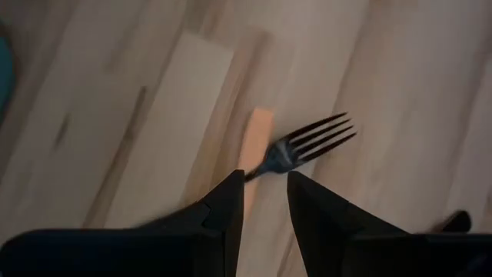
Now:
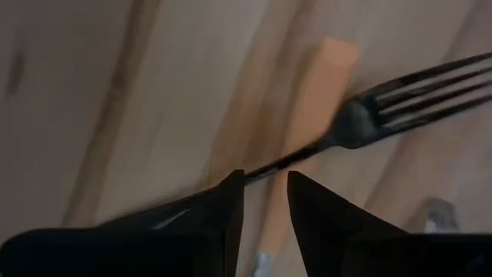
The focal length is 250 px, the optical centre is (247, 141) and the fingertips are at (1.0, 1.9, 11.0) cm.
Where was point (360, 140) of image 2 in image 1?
[284, 167]
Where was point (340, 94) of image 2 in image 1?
[267, 139]
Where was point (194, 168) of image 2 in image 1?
[177, 189]
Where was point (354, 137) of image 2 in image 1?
[280, 165]
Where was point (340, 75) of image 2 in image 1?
[266, 128]
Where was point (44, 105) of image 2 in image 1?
[78, 152]
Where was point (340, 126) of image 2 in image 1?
[270, 158]
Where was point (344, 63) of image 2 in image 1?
[267, 120]
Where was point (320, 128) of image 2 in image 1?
[257, 161]
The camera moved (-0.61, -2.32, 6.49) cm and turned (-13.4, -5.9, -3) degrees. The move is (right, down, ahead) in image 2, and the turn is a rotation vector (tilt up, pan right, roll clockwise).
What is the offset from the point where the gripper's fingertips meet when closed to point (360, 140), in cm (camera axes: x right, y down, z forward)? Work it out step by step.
Same point in image 1: (284, 167)
Lens distortion: small
Without the rotation = (284, 167) rotated by (13.4, 5.9, 3) degrees = (311, 111)
Shift in x = 311 - 360 = -49 px
Pixels from centre = 311 - 247 = 64 px
Depth = (focal length * move right - pixels from centre * move ahead) / shift = (250 * (-0.61) - 64 * 6.49) / (-49) = (-152.5 - 415.36) / (-49) = -567.86 / (-49) = 11.6 cm
Right of the camera = (x - centre x) * depth / focal length = (360 - 247) * 11.6 / 250 = 5.2 cm
Down from the camera = (y - centre y) * depth / focal length = (140 - 141) * 11.6 / 250 = 0.0 cm
Offset = (right, down, depth) - fingertips = (5.2, 0.0, 11.6) - (1.0, 1.9, 11.0) = (4.2, -1.9, 0.6) cm
Between the fingers? maybe
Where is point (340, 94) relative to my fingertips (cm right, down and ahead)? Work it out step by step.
Same point in image 1: (267, 139)
Lens distortion: small
Without the rotation = (267, 139) rotated by (13.4, 5.9, 3) degrees = (296, 81)
Shift in x = 296 - 340 = -44 px
Pixels from centre = 296 - 247 = 49 px
Depth = (focal length * move right - pixels from centre * move ahead) / shift = (250 * (-0.61) - 49 * 6.49) / (-44) = (-152.5 - 318.01) / (-44) = -470.51 / (-44) = 10.7 cm
Right of the camera = (x - centre x) * depth / focal length = (340 - 247) * 10.7 / 250 = 4.0 cm
Down from the camera = (y - centre y) * depth / focal length = (94 - 141) * 10.7 / 250 = -2.0 cm
Offset = (right, down, depth) - fingertips = (4.0, -2.0, 10.7) - (1.0, 1.9, 11.0) = (3.0, -3.9, -0.3) cm
Between the fingers? no
